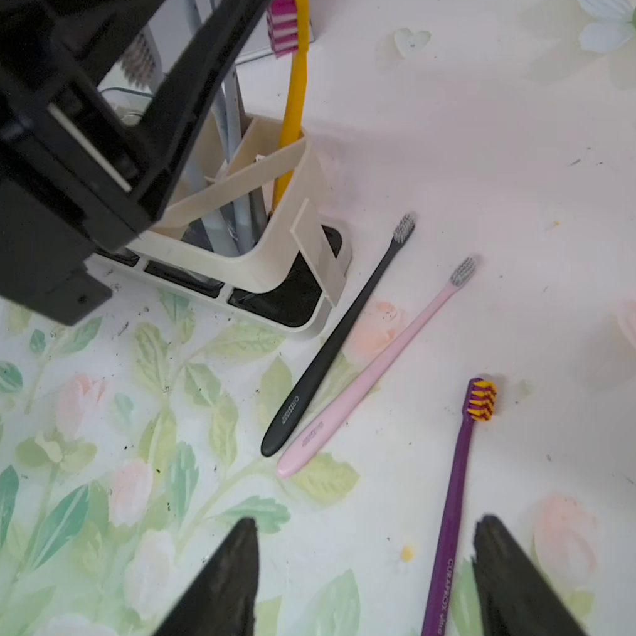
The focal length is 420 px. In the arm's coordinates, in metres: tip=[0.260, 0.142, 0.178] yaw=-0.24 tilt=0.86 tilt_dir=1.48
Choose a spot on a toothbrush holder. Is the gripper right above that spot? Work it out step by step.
Toothbrush holder: pixel (275, 227)
Going straight down, the gripper lands at: (417, 497)
Offset right in the image ≈ -0.057 m
Offset up in the image ≈ 0.115 m
Image right, in the arm's axes = (cos(yaw), sin(yaw)) = (cos(-0.24), sin(-0.24)) = (0.971, -0.238)
Image up, in the arm's axes = (-sin(yaw), cos(yaw)) = (0.238, 0.971)
Move = offset right · image right + offset up · image up = -0.057 · (0.971, -0.238) + 0.115 · (0.238, 0.971) = (-0.028, 0.125) m
Target = tip + move = (0.260, 0.142) + (-0.028, 0.125) = (0.232, 0.267) m
Distance to move = √((-0.028)² + 0.125²) = 0.128 m
Lined up (within 0.02 m)? 0.128 ≥ 0.02, so no
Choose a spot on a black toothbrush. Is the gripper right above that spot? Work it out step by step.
Black toothbrush: pixel (335, 337)
Going straight down, the gripper lands at: (417, 497)
Offset right in the image ≈ -0.053 m
Offset up in the image ≈ 0.094 m
Image right, in the arm's axes = (cos(yaw), sin(yaw)) = (cos(-0.24), sin(-0.24)) = (0.971, -0.238)
Image up, in the arm's axes = (-sin(yaw), cos(yaw)) = (0.238, 0.971)
Move = offset right · image right + offset up · image up = -0.053 · (0.971, -0.238) + 0.094 · (0.238, 0.971) = (-0.029, 0.104) m
Target = tip + move = (0.260, 0.142) + (-0.029, 0.104) = (0.231, 0.246) m
Distance to move = √((-0.029)² + 0.104²) = 0.108 m
Lined up (within 0.02 m)? 0.108 ≥ 0.02, so no
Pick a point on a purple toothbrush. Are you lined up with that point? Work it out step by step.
Purple toothbrush: pixel (458, 474)
Going straight down, the gripper lands at: (417, 497)
Offset right in the image ≈ 0.026 m
Offset up in the image ≈ 0.012 m
Image right, in the arm's axes = (cos(yaw), sin(yaw)) = (cos(-0.24), sin(-0.24)) = (0.971, -0.238)
Image up, in the arm's axes = (-sin(yaw), cos(yaw)) = (0.238, 0.971)
Move = offset right · image right + offset up · image up = 0.026 · (0.971, -0.238) + 0.012 · (0.238, 0.971) = (0.028, 0.005) m
Target = tip + move = (0.260, 0.142) + (0.028, 0.005) = (0.288, 0.147) m
Distance to move = √(0.028² + 0.005²) = 0.028 m
Lined up (within 0.02 m)? 0.028 ≥ 0.02, so no
